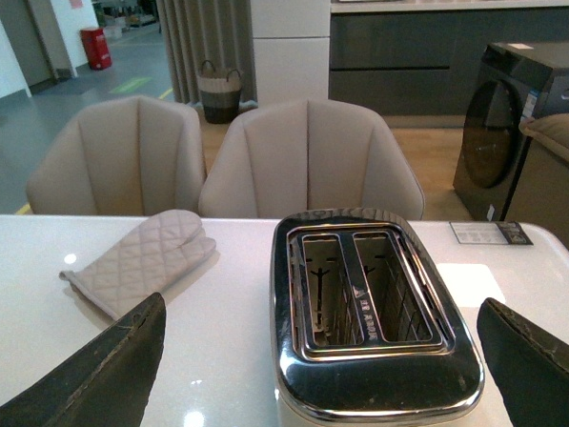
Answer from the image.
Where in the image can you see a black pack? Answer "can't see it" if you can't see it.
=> can't see it
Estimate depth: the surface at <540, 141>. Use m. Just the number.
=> 1.487
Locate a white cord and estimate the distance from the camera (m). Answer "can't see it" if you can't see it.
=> can't see it
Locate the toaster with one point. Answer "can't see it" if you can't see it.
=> <371, 367>
